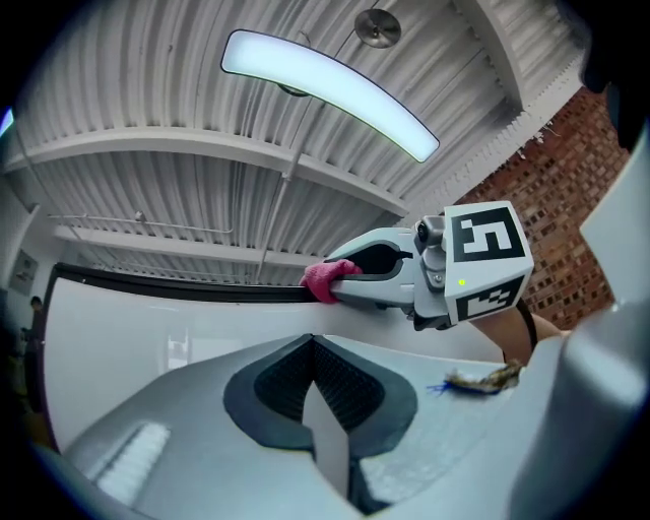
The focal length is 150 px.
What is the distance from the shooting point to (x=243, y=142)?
0.886 metres

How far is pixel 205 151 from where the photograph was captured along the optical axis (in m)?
0.784

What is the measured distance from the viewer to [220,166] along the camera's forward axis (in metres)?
1.027

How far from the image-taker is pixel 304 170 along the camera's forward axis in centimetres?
113.4

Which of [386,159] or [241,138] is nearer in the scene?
[241,138]

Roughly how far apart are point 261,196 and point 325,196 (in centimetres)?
66.2

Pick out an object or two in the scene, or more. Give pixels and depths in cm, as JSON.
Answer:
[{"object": "cloth", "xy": [328, 277], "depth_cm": 16.8}]

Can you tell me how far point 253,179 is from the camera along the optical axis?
4.013 feet

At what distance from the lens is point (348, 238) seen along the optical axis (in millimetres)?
2335

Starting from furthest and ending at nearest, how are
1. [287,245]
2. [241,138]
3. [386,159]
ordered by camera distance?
[287,245] > [386,159] > [241,138]

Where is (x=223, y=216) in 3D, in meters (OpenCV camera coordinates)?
(-1.239, -0.490, 1.541)

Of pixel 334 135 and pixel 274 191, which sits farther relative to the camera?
pixel 274 191

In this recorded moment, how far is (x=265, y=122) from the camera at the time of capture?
2.698 feet

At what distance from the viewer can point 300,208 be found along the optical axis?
1.655 m

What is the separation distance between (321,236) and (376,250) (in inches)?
80.22

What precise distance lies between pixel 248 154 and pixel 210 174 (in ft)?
1.626

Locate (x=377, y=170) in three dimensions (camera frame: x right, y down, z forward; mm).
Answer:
(449, -858, 1326)

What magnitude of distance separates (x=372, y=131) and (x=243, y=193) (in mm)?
1294
